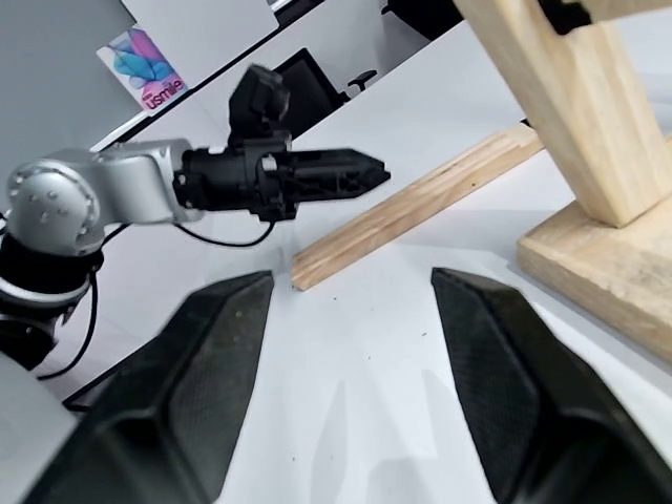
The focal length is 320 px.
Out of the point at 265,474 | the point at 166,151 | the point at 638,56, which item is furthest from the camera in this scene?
the point at 638,56

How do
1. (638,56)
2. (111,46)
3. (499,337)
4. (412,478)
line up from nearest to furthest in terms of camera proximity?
(499,337), (412,478), (638,56), (111,46)

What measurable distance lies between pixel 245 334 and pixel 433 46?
78.3 centimetres

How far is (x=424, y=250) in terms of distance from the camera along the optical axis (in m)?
0.239

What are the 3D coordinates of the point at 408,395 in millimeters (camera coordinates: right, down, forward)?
(36, 67, 166)

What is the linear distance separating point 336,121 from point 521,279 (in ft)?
1.834

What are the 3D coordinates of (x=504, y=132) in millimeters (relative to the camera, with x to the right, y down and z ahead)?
(139, -114, 271)

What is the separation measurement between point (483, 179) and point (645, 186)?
129 mm

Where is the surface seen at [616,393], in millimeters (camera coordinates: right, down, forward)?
(108, 49, 124)

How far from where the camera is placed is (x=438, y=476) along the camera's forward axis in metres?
0.135

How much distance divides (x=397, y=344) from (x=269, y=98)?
0.180m

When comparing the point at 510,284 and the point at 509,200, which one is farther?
the point at 509,200

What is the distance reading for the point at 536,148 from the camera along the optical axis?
9.88 inches

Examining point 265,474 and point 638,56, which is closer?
point 265,474

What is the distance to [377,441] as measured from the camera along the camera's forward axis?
15.8 centimetres

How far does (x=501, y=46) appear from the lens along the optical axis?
0.379ft

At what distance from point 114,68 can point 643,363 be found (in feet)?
5.486

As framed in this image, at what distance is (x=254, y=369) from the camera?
85 mm

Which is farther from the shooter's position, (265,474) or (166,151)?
(166,151)

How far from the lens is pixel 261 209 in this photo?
0.235m

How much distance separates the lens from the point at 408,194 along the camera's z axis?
0.279 m

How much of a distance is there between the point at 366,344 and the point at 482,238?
0.350 feet

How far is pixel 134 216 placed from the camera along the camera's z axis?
0.229 meters
